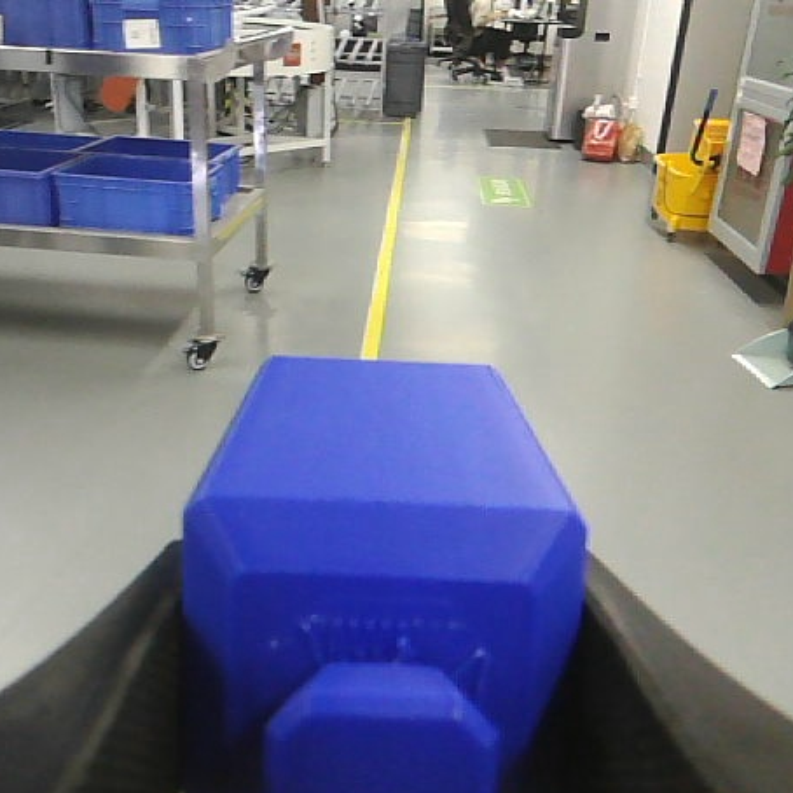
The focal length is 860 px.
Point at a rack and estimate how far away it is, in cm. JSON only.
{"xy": [112, 245], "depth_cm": 247.9}
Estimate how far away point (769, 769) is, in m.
0.068
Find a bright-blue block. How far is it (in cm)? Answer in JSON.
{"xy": [379, 516], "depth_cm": 11.1}
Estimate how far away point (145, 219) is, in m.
2.516
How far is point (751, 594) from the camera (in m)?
1.751
